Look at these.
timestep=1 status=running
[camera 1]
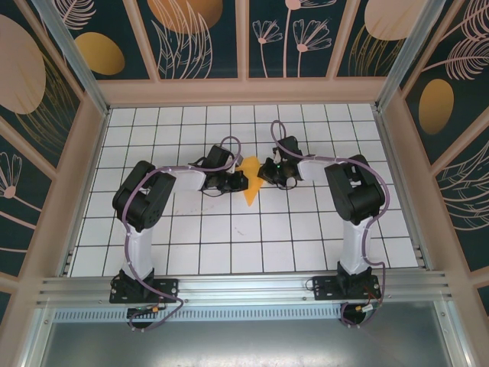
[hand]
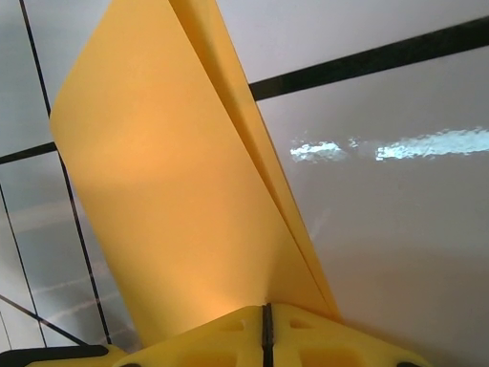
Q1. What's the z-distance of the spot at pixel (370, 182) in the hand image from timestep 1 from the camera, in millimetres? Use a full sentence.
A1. The spot at pixel (370, 182) in the hand image from timestep 1 sits 69mm from the camera.

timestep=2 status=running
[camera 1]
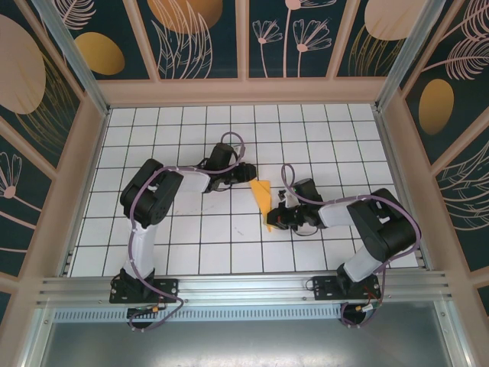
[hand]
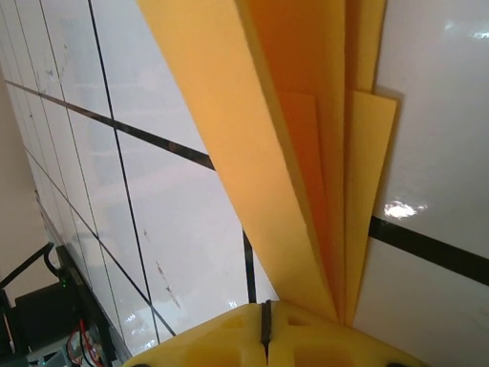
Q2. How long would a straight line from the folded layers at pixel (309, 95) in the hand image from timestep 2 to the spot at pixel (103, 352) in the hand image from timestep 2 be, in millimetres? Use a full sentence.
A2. The Euclidean distance from the folded layers at pixel (309, 95) in the hand image from timestep 2 to the spot at pixel (103, 352) in the hand image from timestep 2 measures 407mm.

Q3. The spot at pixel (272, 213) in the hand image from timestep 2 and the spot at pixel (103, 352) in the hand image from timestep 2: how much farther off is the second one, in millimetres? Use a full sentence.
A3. The range offset of the spot at pixel (103, 352) in the hand image from timestep 2 beyond the spot at pixel (272, 213) in the hand image from timestep 2 is 315mm.

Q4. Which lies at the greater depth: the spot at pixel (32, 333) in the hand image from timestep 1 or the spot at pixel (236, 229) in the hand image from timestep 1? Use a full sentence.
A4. Given the spot at pixel (32, 333) in the hand image from timestep 1 and the spot at pixel (236, 229) in the hand image from timestep 1, the farther one from the lens is the spot at pixel (32, 333) in the hand image from timestep 1.

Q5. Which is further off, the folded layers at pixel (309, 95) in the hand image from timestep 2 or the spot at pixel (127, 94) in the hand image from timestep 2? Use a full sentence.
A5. Between the spot at pixel (127, 94) in the hand image from timestep 2 and the folded layers at pixel (309, 95) in the hand image from timestep 2, the one that lies farther from the camera is the spot at pixel (127, 94) in the hand image from timestep 2.

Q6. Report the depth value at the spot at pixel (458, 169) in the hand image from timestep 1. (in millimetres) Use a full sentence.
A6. The depth of the spot at pixel (458, 169) in the hand image from timestep 1 is 58mm.

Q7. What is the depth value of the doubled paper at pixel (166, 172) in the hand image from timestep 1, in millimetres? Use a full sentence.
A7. The range from the camera to the doubled paper at pixel (166, 172) in the hand image from timestep 1 is 111mm.

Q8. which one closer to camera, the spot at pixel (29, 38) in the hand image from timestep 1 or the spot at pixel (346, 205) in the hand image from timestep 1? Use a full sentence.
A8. Between the spot at pixel (29, 38) in the hand image from timestep 1 and the spot at pixel (346, 205) in the hand image from timestep 1, the lens is nearest to the spot at pixel (346, 205) in the hand image from timestep 1.

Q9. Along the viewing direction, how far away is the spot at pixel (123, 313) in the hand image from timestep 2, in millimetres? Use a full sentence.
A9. The depth of the spot at pixel (123, 313) in the hand image from timestep 2 is 285mm.

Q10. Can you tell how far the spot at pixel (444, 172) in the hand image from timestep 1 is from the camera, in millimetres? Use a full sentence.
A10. The spot at pixel (444, 172) in the hand image from timestep 1 sits 60mm from the camera.

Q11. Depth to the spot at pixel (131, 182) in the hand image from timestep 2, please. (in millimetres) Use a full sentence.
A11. The range from the camera to the spot at pixel (131, 182) in the hand image from timestep 2 is 175mm.

